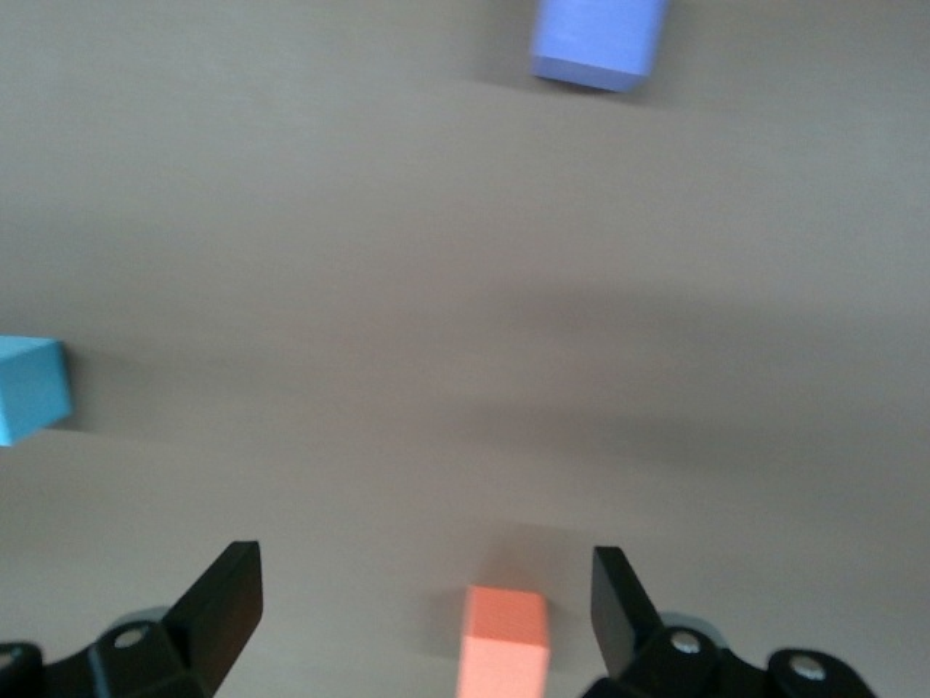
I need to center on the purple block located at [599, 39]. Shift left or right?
right
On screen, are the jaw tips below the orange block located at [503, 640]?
no
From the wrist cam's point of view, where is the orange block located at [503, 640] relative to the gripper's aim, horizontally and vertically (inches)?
right 1.5 inches, down 7.3 inches
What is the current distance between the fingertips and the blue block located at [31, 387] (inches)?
15.6 inches
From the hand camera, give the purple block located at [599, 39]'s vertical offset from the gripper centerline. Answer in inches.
up 8.2 inches
